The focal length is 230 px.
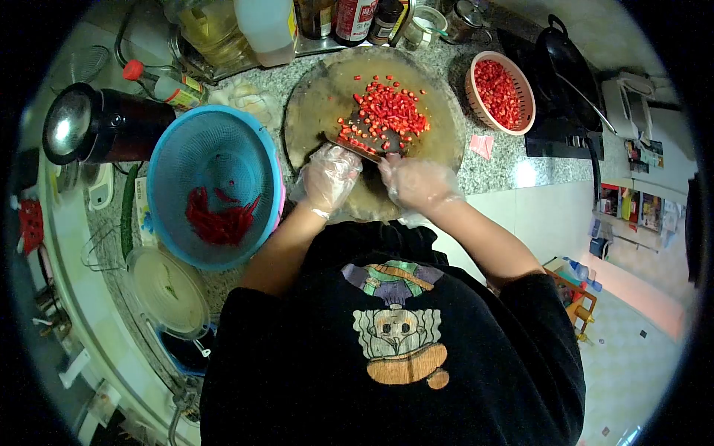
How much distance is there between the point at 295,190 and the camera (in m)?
0.380

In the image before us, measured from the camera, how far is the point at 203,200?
389 mm

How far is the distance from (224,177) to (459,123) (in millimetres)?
491

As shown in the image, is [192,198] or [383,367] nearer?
[383,367]

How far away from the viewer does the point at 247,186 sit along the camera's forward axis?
0.403 metres

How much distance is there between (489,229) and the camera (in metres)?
0.295

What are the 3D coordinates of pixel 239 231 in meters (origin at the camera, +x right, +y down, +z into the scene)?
(-0.235, 0.002, 0.420)

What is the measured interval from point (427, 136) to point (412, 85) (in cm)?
11.0

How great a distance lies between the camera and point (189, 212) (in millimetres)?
389

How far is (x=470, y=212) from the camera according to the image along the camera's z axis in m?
0.299

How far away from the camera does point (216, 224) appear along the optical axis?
16.05 inches

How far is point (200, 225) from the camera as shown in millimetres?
401

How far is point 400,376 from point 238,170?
16.69 inches

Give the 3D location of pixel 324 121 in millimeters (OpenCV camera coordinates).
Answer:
(-56, -197, 377)

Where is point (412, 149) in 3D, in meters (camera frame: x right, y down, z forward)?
(0.109, -0.156, 0.410)

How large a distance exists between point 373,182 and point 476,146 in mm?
279

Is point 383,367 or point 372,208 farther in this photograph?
point 372,208

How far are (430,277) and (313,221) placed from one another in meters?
0.218

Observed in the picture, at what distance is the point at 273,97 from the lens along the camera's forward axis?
15.02 inches

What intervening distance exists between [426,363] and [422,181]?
0.241 meters
